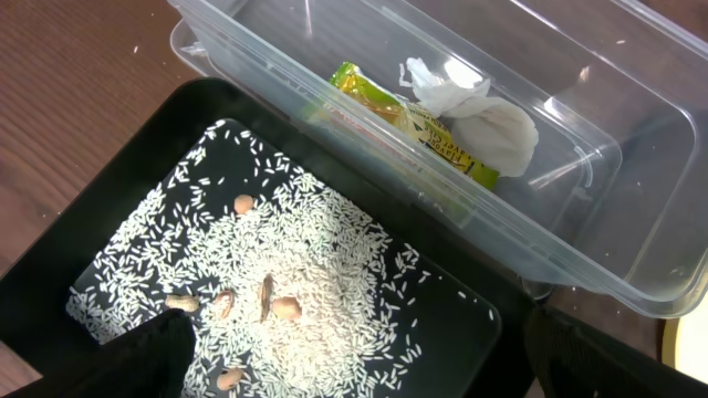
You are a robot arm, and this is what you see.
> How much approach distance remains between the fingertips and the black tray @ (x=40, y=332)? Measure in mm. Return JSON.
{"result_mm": 87}
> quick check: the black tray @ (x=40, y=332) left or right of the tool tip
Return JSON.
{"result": "left"}
